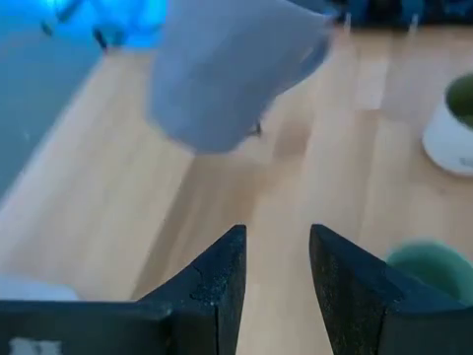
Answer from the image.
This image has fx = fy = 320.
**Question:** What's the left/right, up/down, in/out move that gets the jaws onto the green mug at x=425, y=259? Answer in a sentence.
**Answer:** The hand-frame displacement from the fingertips to the green mug at x=425, y=259 is 16.1 cm to the right, 12.1 cm down and 16.5 cm forward.

